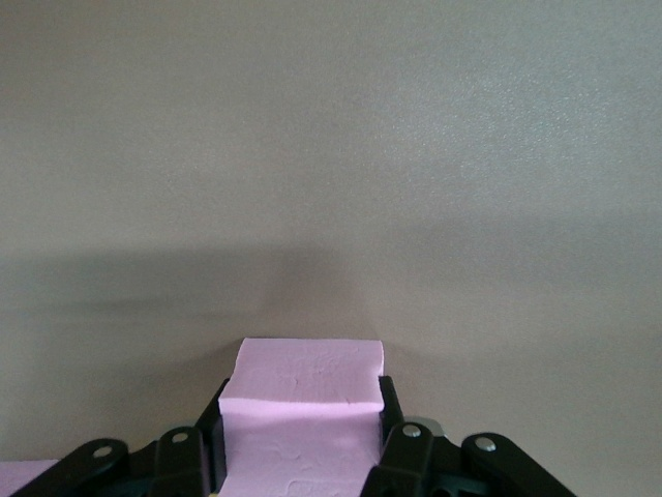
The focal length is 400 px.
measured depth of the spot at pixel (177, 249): 17.8cm.
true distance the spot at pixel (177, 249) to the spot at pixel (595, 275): 18.7cm.
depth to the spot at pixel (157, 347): 18.4cm.
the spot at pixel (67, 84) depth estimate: 17.2cm.
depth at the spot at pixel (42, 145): 17.6cm.
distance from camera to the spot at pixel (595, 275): 17.7cm.
